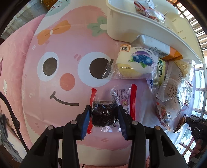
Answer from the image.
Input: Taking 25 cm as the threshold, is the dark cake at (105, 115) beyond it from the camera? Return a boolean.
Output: false
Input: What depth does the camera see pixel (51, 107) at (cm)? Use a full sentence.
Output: Looking through the camera, pixel (51, 107) is about 14.5 cm away.
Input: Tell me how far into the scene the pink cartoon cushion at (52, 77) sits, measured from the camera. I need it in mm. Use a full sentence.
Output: The pink cartoon cushion at (52, 77) appears at a camera distance of 143 mm.
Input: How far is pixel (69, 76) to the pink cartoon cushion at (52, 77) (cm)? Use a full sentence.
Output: The distance separating pixel (69, 76) and the pink cartoon cushion at (52, 77) is roughly 4.3 cm.
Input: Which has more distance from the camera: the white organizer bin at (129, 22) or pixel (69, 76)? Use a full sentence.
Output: Comparing the white organizer bin at (129, 22) and pixel (69, 76), the more distant object is pixel (69, 76).
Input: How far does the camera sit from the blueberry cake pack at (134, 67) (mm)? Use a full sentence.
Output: Measured from the camera, the blueberry cake pack at (134, 67) is 107 mm away.
